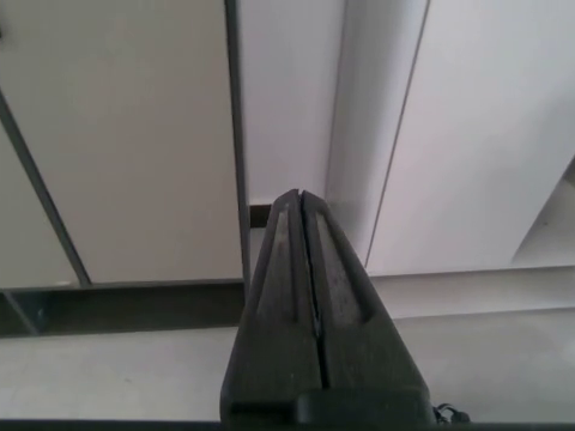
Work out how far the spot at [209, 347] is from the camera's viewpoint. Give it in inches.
25.9
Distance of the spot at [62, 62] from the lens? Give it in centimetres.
36.5
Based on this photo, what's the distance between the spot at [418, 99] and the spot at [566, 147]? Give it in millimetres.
224
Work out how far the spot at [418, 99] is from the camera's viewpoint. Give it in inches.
17.1
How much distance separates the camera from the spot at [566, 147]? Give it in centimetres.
50.6
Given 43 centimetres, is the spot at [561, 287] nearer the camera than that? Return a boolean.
False
